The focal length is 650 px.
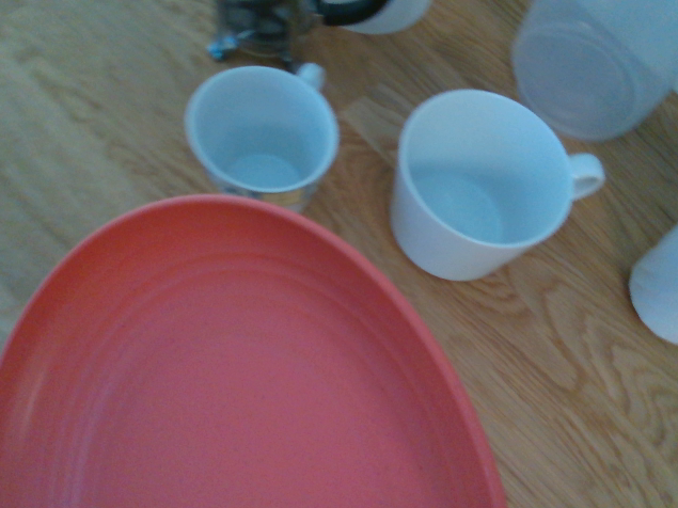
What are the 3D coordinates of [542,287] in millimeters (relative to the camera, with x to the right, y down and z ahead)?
(132, 22, 419)

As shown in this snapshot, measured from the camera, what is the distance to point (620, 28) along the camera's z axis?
1.320 ft

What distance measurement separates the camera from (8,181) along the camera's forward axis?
416mm

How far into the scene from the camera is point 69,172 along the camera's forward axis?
418 millimetres

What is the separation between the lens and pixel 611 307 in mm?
421

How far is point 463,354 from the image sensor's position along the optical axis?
0.392 metres

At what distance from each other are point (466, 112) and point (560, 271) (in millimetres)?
127

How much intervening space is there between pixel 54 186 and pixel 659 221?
40.2cm

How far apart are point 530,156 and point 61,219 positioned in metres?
0.288

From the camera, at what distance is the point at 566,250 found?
43.3 centimetres

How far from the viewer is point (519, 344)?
400 mm

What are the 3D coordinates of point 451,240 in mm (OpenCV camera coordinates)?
(61, -7, 350)

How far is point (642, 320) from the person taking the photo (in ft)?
1.370

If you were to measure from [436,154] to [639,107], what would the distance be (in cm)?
14.3
